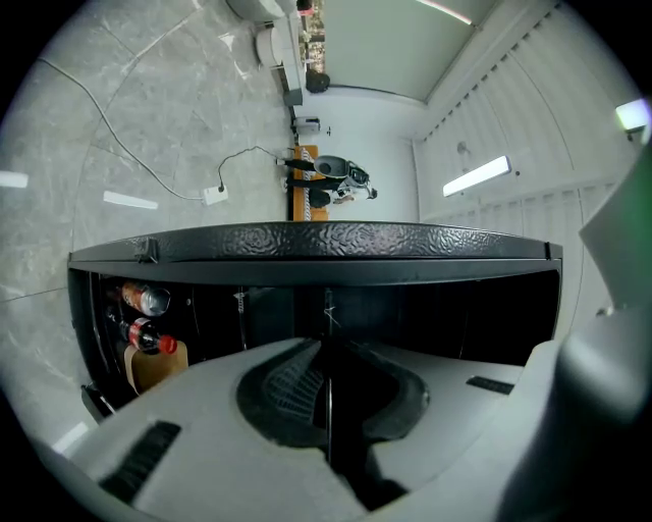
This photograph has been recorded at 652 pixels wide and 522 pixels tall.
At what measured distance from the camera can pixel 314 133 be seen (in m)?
2.640

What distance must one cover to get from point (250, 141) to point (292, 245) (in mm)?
1613

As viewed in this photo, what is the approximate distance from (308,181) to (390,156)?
209.9 centimetres

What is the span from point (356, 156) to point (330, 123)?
911 mm

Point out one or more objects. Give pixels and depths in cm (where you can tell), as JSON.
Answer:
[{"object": "red-capped bottle", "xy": [151, 335]}, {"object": "can", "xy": [149, 299]}, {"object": "tan container", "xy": [157, 366]}, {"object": "shelf", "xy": [328, 271], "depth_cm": 7.6}]

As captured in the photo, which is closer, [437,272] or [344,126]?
[437,272]

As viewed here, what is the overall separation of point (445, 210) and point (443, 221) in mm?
330

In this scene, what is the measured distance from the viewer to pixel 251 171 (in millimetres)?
1194

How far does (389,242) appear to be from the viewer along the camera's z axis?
0.245ft

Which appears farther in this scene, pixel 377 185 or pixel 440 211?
pixel 377 185

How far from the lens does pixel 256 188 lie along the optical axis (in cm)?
132.7

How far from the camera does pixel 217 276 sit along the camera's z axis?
0.231 ft

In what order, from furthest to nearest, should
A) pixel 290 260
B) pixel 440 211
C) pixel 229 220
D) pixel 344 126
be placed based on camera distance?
1. pixel 344 126
2. pixel 440 211
3. pixel 229 220
4. pixel 290 260

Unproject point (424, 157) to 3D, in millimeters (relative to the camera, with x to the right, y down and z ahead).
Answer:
(2187, -2266, 2711)

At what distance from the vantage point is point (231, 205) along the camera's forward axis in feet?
3.146

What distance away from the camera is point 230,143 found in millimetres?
837

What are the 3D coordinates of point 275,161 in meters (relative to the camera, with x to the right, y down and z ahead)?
(-0.665, -1.298, 1.792)

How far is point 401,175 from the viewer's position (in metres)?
2.888
